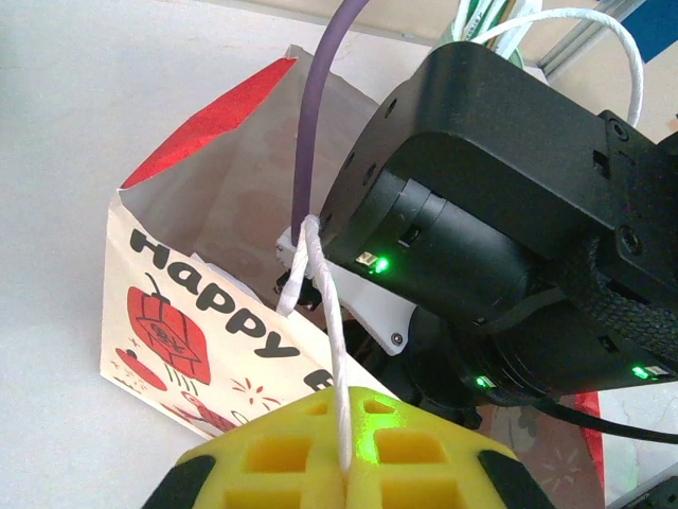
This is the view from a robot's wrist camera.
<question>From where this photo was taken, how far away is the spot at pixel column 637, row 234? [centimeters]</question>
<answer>Approx. 9.8cm</answer>
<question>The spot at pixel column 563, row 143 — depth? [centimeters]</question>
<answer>Approx. 9.8cm</answer>
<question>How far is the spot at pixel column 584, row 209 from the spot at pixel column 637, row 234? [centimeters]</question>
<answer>Approx. 1.9cm</answer>
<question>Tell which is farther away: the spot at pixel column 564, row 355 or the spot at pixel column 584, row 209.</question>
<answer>The spot at pixel column 564, row 355</answer>
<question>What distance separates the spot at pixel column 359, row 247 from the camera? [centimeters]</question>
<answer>Approx. 10.8cm</answer>
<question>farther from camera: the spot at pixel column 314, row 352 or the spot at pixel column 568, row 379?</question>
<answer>The spot at pixel column 314, row 352</answer>
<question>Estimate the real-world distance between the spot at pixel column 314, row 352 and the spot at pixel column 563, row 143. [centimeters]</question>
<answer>Approx. 11.5cm</answer>
